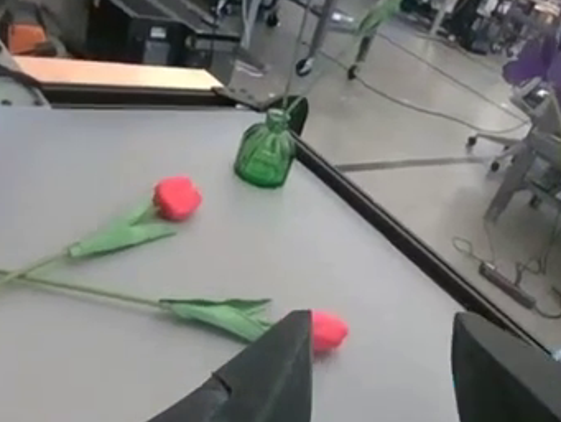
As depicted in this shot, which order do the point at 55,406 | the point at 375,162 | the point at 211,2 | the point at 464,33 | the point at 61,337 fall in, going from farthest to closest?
the point at 464,33
the point at 211,2
the point at 375,162
the point at 61,337
the point at 55,406

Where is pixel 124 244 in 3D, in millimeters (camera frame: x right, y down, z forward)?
(-128, 29, 457)

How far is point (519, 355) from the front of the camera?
0.078 meters

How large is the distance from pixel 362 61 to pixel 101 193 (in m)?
4.359

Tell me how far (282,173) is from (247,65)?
326.7 centimetres

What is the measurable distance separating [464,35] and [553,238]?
2.903 meters

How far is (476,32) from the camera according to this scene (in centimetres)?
512.7

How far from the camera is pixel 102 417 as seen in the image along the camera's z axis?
1.073 ft

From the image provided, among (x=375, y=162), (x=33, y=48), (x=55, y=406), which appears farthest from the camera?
(x=375, y=162)

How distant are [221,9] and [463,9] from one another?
248.2 centimetres

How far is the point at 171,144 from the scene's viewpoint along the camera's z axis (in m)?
0.638

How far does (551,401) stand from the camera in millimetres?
64

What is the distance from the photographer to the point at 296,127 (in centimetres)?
82.7

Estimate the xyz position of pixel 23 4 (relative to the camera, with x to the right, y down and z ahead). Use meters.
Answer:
(-0.775, -0.628, 1.740)

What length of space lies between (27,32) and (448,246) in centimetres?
193.8

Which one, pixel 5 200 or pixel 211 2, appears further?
pixel 211 2

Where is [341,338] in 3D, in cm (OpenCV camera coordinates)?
(4.9, 10.2, 41.7)

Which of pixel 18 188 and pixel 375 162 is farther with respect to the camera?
pixel 375 162

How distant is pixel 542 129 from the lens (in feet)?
9.115

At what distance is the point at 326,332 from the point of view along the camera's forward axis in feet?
1.344

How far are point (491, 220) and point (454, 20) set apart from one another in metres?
3.063

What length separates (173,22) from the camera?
222.6 centimetres

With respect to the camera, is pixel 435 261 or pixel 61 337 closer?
pixel 61 337
